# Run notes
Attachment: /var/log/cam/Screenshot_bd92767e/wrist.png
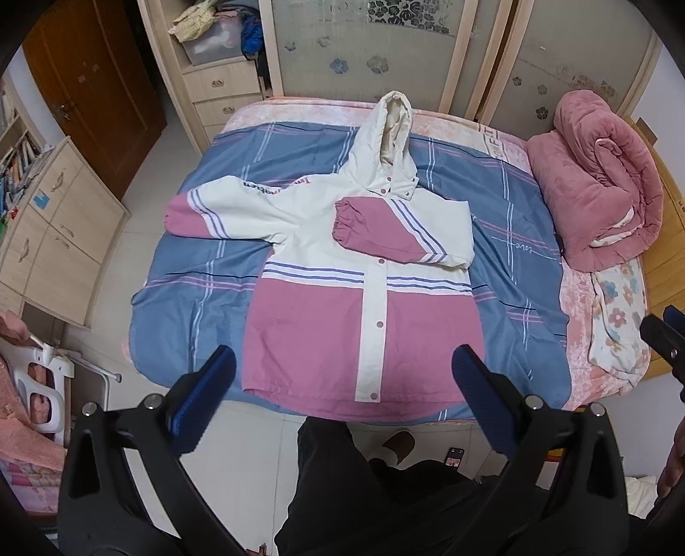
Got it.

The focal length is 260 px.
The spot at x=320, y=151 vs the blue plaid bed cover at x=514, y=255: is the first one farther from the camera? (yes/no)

yes

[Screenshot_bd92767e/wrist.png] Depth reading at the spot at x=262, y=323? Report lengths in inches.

22.1 in

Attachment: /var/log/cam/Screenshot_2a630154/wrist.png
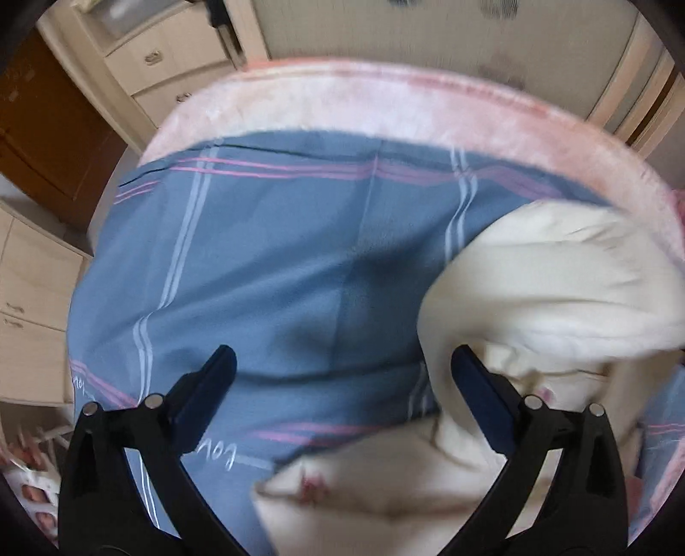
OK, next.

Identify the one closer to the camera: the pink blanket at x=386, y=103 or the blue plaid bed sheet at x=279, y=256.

the blue plaid bed sheet

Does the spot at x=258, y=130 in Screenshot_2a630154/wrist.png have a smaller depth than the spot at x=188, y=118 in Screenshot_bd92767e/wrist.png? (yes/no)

yes

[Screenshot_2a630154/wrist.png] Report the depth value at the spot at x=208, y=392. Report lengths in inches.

3.0 in

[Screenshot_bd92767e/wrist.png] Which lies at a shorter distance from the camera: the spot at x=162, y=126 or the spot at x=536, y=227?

the spot at x=536, y=227

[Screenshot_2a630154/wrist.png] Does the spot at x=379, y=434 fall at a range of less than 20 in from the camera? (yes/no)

yes

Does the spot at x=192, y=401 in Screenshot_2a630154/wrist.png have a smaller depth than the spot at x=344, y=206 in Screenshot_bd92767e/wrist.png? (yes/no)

yes

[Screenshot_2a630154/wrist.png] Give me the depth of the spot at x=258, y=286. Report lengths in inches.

8.7 in

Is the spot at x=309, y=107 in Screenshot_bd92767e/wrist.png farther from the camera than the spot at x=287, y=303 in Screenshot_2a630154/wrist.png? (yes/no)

yes

